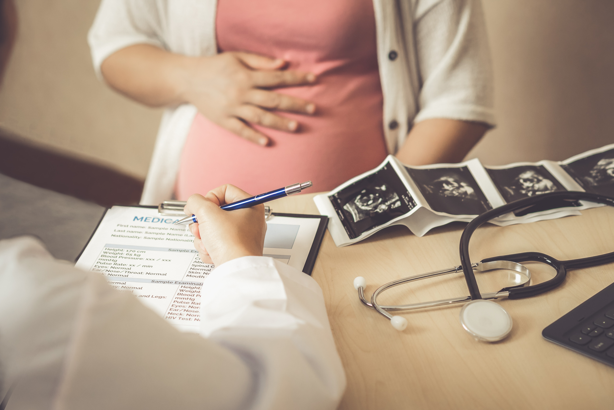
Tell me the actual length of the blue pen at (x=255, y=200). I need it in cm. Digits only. 12.6
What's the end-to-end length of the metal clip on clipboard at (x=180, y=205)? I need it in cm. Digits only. 11.7
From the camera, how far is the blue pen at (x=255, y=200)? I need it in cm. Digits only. 38.5
